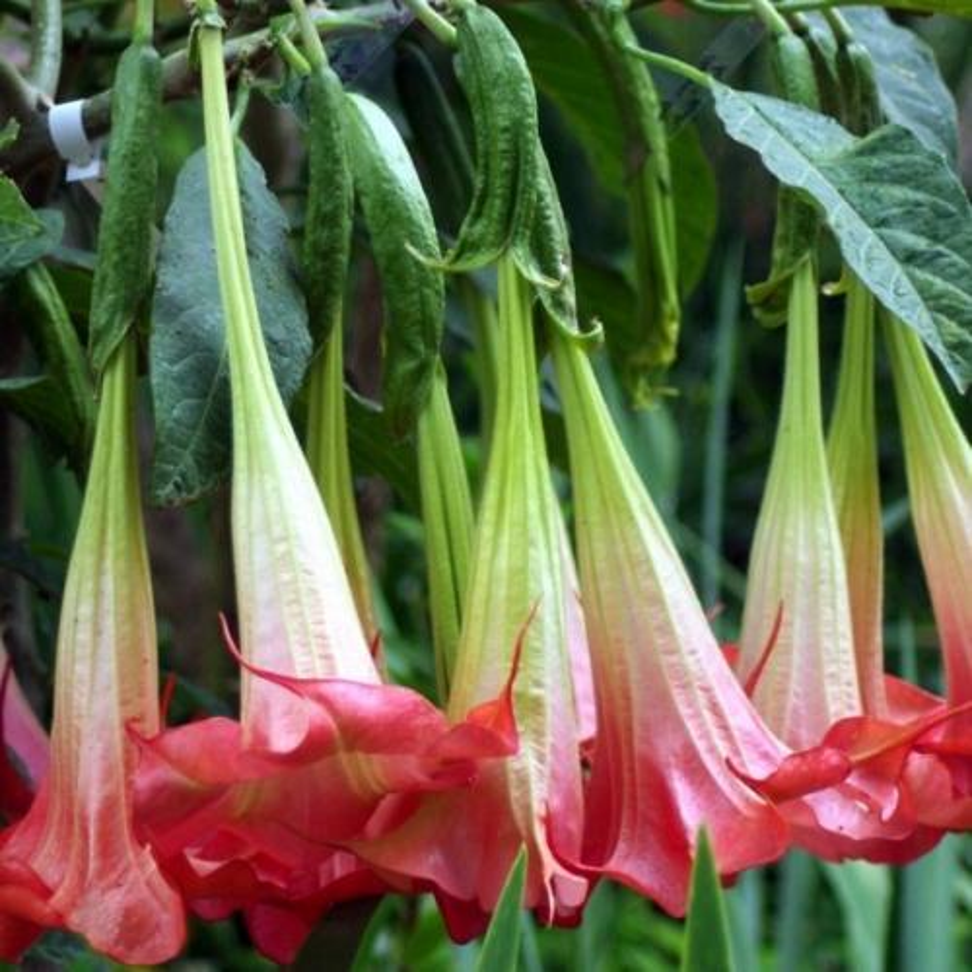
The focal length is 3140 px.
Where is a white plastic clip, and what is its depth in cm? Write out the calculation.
Location: (74, 142)
Edge pixels: (59, 105), (88, 177)
Size in pixels = sqrt((88 - 59)**2 + (177 - 105)**2) = 78 px
Real size ~ 2.4 cm
Depth = focal length * real size / size in pixels = 3140 * 2.4 / 78 = 96.6 cm
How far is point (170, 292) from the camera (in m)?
0.88
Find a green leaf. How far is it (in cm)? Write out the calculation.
Location: (205, 327)
Edge pixels: (181, 502), (243, 148)
Size in pixels = sqrt((243 - 181)**2 + (502 - 148)**2) = 359 px
Real size ~ 10.1 cm
Depth = focal length * real size / size in pixels = 3140 * 10.1 / 359 = 88.3 cm
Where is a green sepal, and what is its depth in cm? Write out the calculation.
Location: (399, 259)
Edge pixels: (372, 104), (411, 426)
Size in pixels = sqrt((411 - 372)**2 + (426 - 104)**2) = 324 px
Real size ~ 9.3 cm
Depth = focal length * real size / size in pixels = 3140 * 9.3 / 324 = 90.1 cm
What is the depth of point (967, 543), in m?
0.95
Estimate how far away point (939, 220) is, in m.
0.91
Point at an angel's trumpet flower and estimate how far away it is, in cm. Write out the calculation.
Location: (288, 659)
Edge pixels: (218, 30), (296, 947)
Size in pixels = sqrt((296 - 218)**2 + (947 - 30)**2) = 920 px
Real size ~ 24.1 cm
Depth = focal length * real size / size in pixels = 3140 * 24.1 / 920 = 82.3 cm
